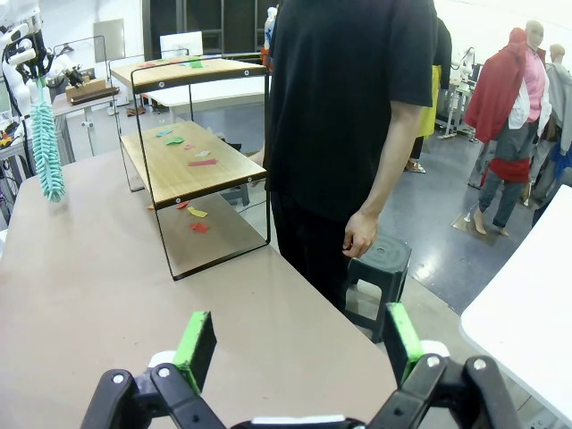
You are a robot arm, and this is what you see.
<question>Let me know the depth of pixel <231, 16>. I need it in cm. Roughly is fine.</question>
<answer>630 centimetres.</answer>
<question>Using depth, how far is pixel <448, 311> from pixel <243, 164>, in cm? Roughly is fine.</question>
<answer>148 centimetres.</answer>
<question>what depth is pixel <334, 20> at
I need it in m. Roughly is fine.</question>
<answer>0.53 metres.</answer>
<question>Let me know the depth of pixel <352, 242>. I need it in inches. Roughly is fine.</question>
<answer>26 inches.</answer>
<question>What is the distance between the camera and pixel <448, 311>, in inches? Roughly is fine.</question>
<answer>61 inches.</answer>
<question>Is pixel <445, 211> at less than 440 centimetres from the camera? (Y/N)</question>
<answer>Y.</answer>
